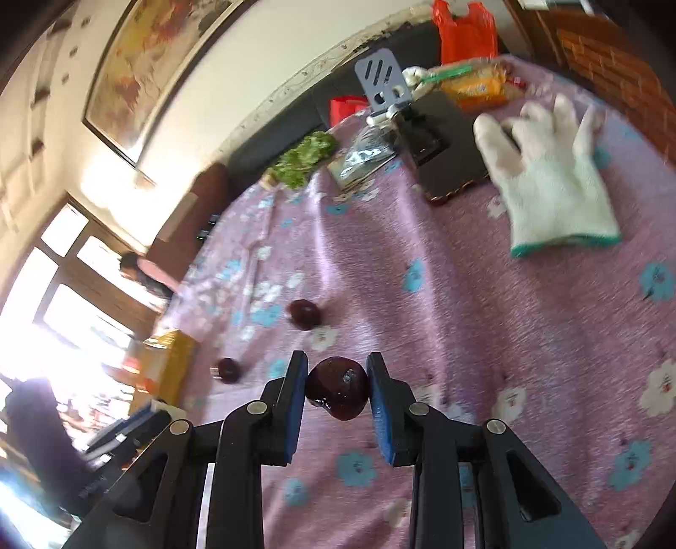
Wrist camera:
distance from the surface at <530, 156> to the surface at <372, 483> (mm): 208
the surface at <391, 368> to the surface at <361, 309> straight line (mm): 52
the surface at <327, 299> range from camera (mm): 214
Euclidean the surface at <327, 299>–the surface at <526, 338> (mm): 153
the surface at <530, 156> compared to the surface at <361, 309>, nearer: surface at <530, 156>
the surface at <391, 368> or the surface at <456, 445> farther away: surface at <391, 368>
